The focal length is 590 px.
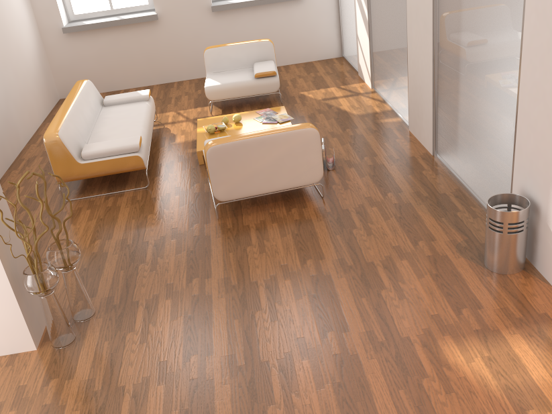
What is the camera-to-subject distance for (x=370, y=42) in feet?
23.5

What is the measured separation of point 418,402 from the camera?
2901 millimetres

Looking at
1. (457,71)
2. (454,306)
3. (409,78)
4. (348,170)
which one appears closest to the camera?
(454,306)

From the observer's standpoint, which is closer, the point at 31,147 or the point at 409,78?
the point at 409,78

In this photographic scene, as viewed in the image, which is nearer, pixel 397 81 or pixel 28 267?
pixel 28 267

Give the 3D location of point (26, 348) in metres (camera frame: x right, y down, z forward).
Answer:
(-1.52, 0.86, 3.63)

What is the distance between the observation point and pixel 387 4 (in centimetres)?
622

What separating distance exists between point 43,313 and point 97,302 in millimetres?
505

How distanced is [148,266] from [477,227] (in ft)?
7.89

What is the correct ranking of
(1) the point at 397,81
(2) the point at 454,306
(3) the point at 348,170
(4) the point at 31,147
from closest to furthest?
(2) the point at 454,306 < (3) the point at 348,170 < (1) the point at 397,81 < (4) the point at 31,147

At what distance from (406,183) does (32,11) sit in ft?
19.9

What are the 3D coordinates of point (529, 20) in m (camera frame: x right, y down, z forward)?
(1.43, -1.05, 3.36)

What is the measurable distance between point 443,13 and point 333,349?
9.46 feet

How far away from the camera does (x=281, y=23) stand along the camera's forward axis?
874cm

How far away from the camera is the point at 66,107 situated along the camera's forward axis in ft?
19.6

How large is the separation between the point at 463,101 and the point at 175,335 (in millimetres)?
2761

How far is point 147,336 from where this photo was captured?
3.63m

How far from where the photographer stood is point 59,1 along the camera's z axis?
8419mm

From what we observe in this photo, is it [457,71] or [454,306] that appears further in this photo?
[457,71]

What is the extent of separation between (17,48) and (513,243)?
641 centimetres

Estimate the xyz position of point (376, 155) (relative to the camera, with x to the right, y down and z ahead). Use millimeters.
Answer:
(951, -488, 5622)

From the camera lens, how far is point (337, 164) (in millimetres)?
5554

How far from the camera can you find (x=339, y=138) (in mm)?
6113
